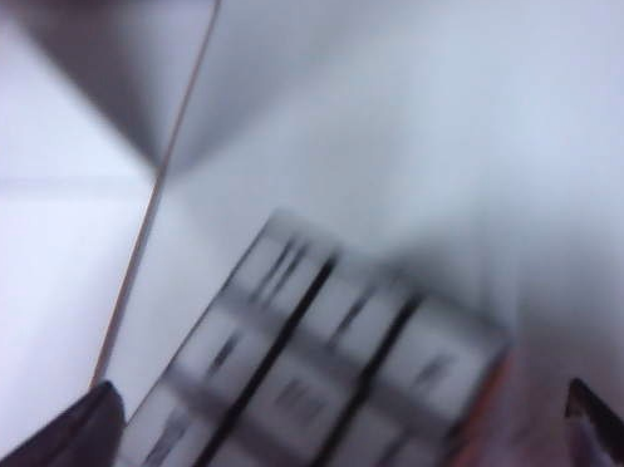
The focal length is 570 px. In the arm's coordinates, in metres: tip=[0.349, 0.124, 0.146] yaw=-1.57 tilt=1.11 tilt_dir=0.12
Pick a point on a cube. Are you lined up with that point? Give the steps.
Cube: pixel (314, 368)
Where the gripper would land if lowered vertically: (354, 393)
Gap right in the picture ≈ -0.008 m
Gap up in the picture ≈ 0.004 m
Picture right, in the arm's axes = (cos(yaw), sin(yaw)) = (cos(-1.57), sin(-1.57)) = (0.001, -1.000)
Picture up, in the arm's axes = (-sin(yaw), cos(yaw)) = (1.000, 0.001)
Move = gap right · picture right + gap up · picture up = -0.008 · (0.001, -1.000) + 0.004 · (1.000, 0.001) = (0.004, 0.008) m
Goal = tip + move = (0.349, 0.124) + (0.004, 0.008) = (0.353, 0.132) m
Distance to move = √(0.004² + 0.008²) = 0.009 m
Lined up (within 0.02 m)? 0.009 < 0.02, so yes
